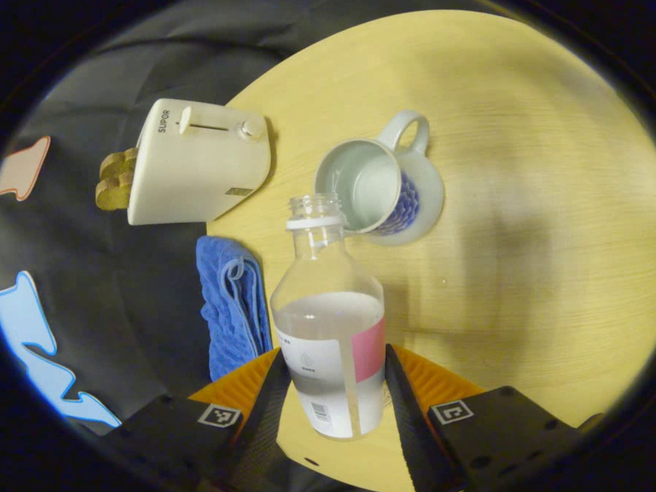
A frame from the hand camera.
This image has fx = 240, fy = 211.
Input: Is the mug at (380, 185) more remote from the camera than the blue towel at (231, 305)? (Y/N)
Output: N
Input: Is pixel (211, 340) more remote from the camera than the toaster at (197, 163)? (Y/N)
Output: Y
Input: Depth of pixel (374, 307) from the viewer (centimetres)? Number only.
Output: 9.7
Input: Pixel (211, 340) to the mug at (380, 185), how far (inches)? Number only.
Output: 16.4
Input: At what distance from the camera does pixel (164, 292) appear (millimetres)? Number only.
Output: 328
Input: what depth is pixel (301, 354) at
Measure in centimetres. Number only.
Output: 9.1
